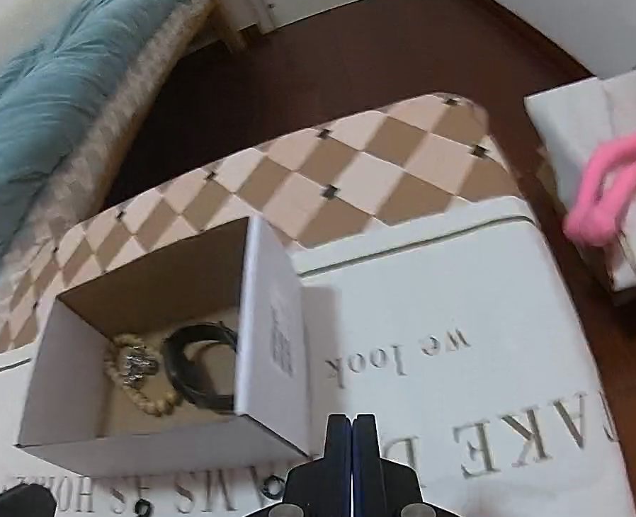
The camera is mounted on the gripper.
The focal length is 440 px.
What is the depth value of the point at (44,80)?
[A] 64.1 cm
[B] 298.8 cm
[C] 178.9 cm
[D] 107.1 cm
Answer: A
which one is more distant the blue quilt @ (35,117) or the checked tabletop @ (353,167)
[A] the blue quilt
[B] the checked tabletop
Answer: A
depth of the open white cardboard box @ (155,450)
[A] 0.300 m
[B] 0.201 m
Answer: B
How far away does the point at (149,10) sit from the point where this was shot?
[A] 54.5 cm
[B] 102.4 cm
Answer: B
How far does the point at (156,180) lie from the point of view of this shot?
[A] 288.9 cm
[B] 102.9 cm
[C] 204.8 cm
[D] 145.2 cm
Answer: D
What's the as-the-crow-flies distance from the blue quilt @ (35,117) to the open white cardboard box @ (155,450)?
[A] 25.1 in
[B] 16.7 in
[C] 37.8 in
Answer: A
